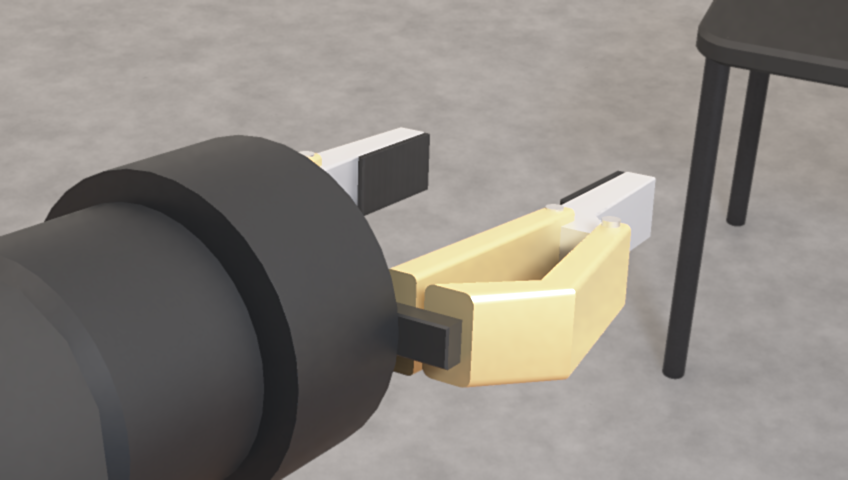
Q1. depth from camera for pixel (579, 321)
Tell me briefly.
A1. It's about 305 millimeters away.

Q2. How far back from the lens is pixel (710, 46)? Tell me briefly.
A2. It's 1523 millimeters away.

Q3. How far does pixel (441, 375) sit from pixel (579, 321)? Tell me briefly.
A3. About 32 millimeters apart.

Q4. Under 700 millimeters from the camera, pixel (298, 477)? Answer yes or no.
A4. No

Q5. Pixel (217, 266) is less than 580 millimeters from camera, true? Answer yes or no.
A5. Yes

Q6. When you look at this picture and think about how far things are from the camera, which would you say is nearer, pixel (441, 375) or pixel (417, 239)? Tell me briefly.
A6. Pixel (441, 375), it seems.

